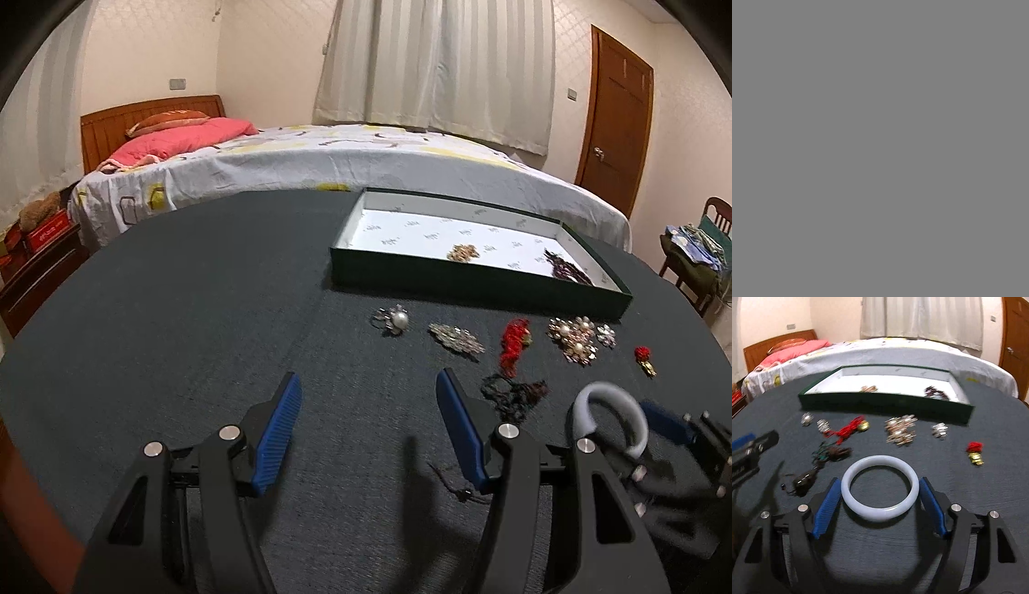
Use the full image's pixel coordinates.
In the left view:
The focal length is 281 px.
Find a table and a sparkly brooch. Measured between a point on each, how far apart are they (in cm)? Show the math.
Table: pixel (160, 320), depth ~ 19.4 cm
Sparkly brooch: pixel (456, 338), depth ~ 19.0 cm
Difference across the image ~ 24.3 cm
Depth difference = 19.4 - 19.0 = 0.4 cm
Straight-line distance = sqrt(difference across the image**2 + depth difference**2) = sqrt(24.3**2 + 0.4**2) = 24.3 cm
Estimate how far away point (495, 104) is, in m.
1.362
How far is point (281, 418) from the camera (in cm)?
8.9
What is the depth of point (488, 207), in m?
0.377
